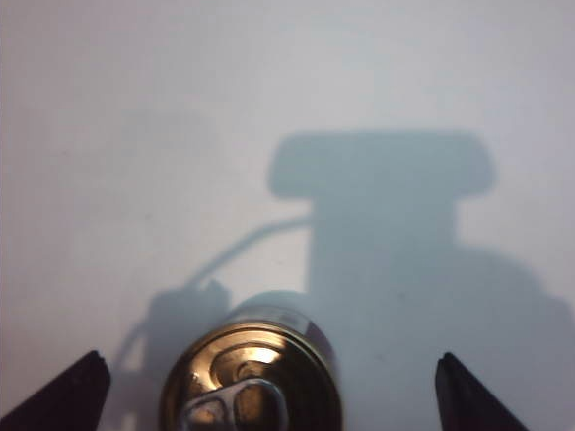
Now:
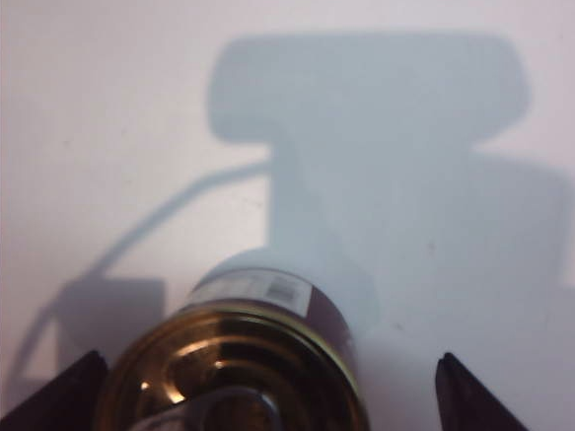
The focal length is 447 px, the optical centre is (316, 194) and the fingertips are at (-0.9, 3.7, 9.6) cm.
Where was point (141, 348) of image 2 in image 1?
[196, 349]
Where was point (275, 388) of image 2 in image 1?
[283, 383]
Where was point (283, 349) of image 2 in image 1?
[291, 356]
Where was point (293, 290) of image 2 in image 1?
[296, 320]
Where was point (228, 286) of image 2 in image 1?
[253, 314]
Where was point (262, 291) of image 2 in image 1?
[276, 317]
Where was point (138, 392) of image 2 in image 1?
[191, 380]
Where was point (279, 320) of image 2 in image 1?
[288, 333]
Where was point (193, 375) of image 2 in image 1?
[229, 370]
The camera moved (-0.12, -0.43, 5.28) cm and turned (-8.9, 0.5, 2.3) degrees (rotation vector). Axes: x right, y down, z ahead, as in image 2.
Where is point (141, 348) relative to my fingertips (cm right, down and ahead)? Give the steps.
Match in image 1: (196, 349)
Lens distortion: small
Corrected for the turn = (196, 349) rotated by (8.9, -0.5, -2.3) degrees = (202, 279)
Disparity in y = 279 - 348 = -69 px
Pixels from centre = 279 - 194 = 85 px
Depth = (focal length × move down - pixels from centre × move ahead) / disparity = (447 × (-0.43) - 85 × 5.28) / (-69) = (-192.21 - 448.8) / (-69) = -641.01 / (-69) = 9.3 cm
Right of the camera = (x - centre x) × depth / focal length = (141 - 316) × 9.3 / 447 = -3.6 cm
Down from the camera = (y - centre y) × depth / focal length = (348 - 194) × 9.3 / 447 = 3.2 cm
Offset = (right, down, depth) - fingertips = (-3.6, 3.2, 9.3) - (-0.9, 3.7, 9.6) = (-2.7, -0.5, -0.3) cm
Between the fingers? maybe
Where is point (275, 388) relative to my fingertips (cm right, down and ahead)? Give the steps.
Match in image 1: (283, 383)
Lens distortion: small
Corrected for the turn = (283, 383) rotated by (8.9, -0.5, -2.3) degrees = (287, 307)
Disparity in y = 307 - 388 = -81 px
Pixels from centre = 307 - 194 = 113 px
Depth = (focal length × move down - pixels from centre × move ahead) / disparity = (447 × (-0.43) - 113 × 5.28) / (-81) = (-192.21 - 596.64) / (-81) = -788.85 / (-81) = 9.7 cm
Right of the camera = (x - centre x) × depth / focal length = (275 - 316) × 9.7 / 447 = -0.9 cm
Down from the camera = (y - centre y) × depth / focal length = (388 - 194) × 9.7 / 447 = 4.2 cm
Offset = (right, down, depth) - fingertips = (-0.9, 4.2, 9.7) - (-0.9, 3.7, 9.6) = (0.0, 0.5, 0.1) cm
Between the fingers? yes
